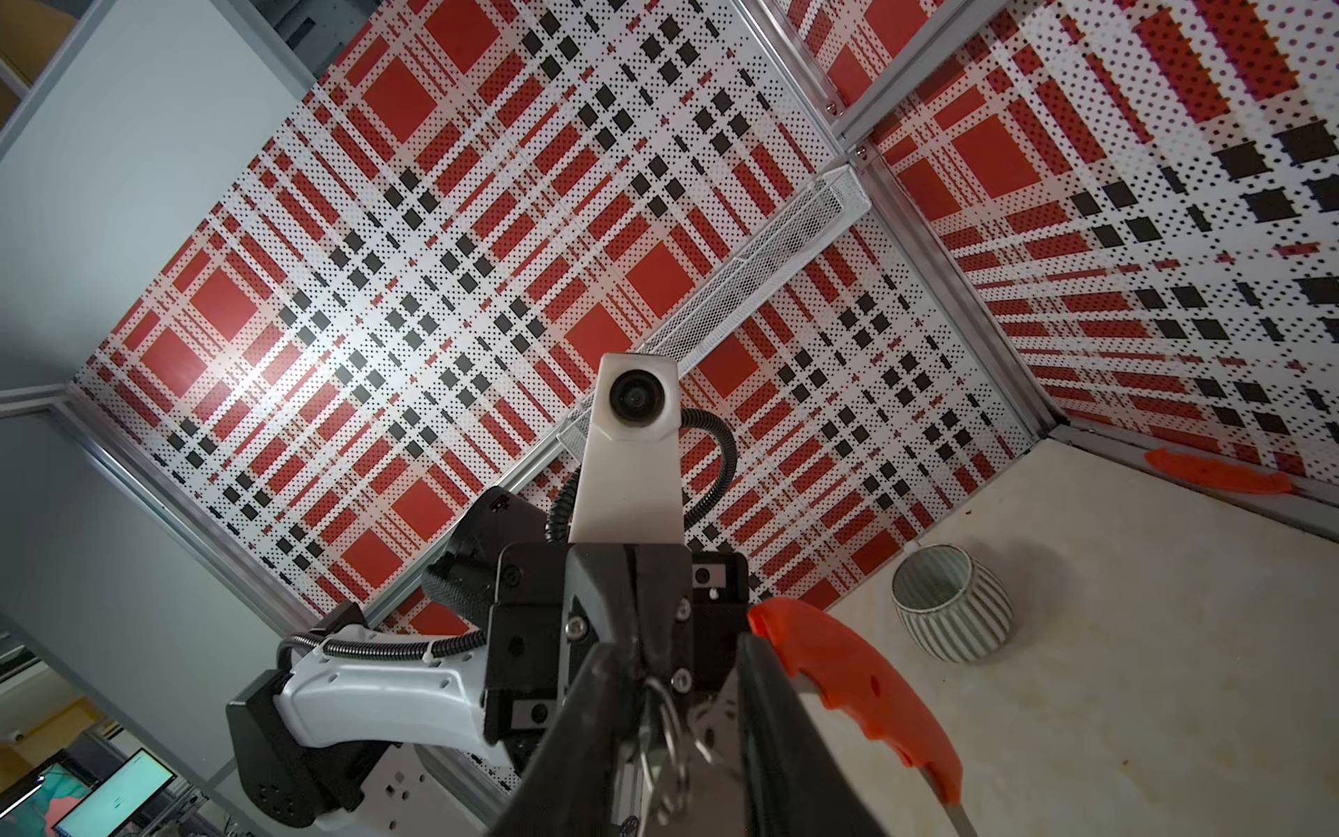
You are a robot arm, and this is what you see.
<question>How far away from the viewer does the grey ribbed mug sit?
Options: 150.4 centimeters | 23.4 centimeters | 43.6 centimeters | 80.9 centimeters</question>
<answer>43.6 centimeters</answer>
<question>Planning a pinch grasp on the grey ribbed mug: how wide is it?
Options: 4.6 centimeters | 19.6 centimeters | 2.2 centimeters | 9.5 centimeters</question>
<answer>9.5 centimeters</answer>
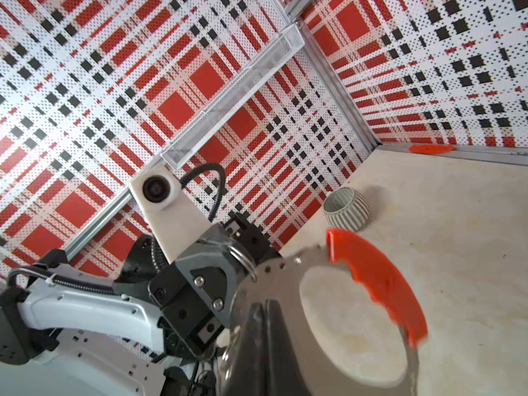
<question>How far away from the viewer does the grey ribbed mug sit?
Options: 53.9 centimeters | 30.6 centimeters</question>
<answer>53.9 centimeters</answer>
